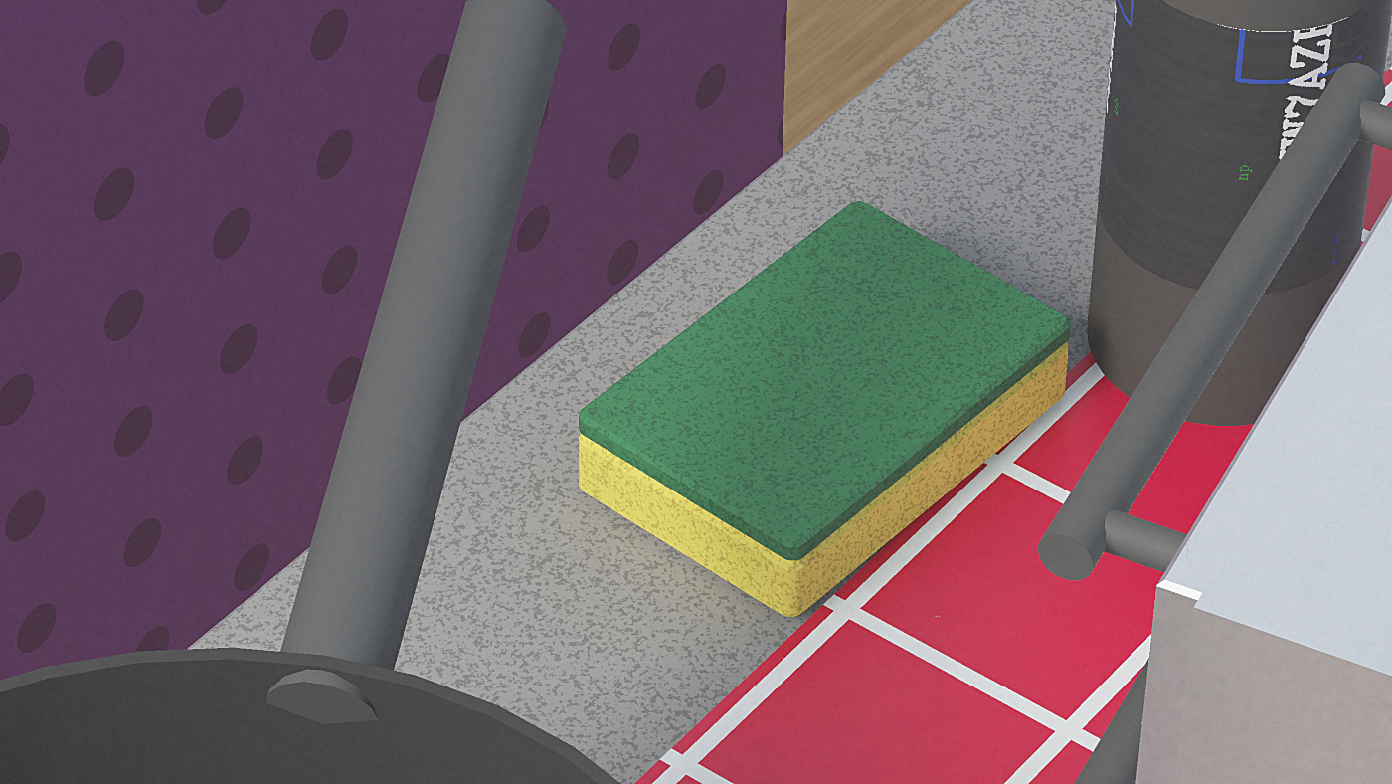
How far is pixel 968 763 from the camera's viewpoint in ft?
3.660

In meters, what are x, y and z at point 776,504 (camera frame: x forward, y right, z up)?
(1.137, 0.017, -0.024)

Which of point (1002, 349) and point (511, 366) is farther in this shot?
point (511, 366)

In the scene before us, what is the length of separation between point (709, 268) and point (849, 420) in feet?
0.285

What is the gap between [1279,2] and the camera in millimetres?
1109

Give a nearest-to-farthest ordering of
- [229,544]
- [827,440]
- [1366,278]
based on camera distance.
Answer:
[1366,278]
[827,440]
[229,544]

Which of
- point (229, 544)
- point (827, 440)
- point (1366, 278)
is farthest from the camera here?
point (229, 544)

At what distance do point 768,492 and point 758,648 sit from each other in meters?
0.034

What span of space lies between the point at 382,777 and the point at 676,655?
6.28 inches

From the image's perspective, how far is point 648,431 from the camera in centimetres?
115.4

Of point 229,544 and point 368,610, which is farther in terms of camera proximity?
point 229,544

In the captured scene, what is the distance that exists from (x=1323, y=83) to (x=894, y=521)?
13.5cm

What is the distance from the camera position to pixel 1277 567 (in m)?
0.878

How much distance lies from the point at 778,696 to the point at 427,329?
15.0cm

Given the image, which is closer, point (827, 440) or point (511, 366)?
point (827, 440)

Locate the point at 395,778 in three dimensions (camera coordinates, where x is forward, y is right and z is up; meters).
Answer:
(0.988, -0.057, -0.073)

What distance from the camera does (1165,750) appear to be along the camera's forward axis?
3.009ft

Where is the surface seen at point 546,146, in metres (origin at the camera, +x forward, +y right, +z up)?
(1.738, -0.049, 0.081)

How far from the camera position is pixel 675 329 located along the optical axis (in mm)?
1215

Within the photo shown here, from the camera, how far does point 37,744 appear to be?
3.217 feet

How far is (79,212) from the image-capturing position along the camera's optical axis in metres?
1.535

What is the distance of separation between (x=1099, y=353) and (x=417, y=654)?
0.588 ft

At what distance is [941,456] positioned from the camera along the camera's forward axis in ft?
3.812
